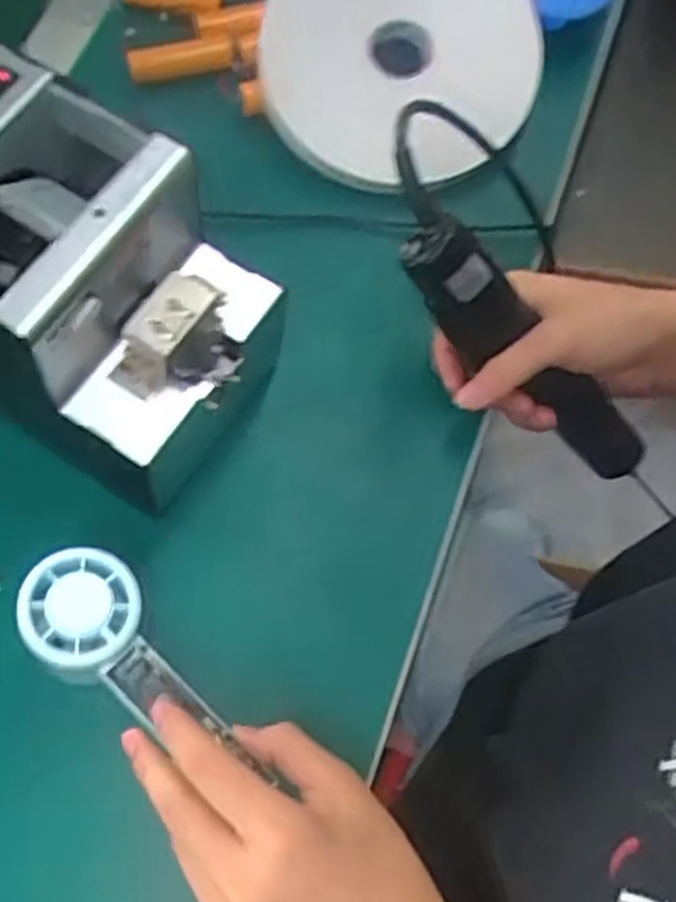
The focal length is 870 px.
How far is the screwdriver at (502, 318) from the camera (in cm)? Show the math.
Edge pixels: (423, 226), (671, 519)
Actual size parallel to the image plane ≈ 21.4 cm
Apparent size = √((671 − 423)² + (519 − 226)²) = 384 px
Distance from the camera = focal length × actual size / apparent size = 870 × 21.4 / 384 = 48.5 cm
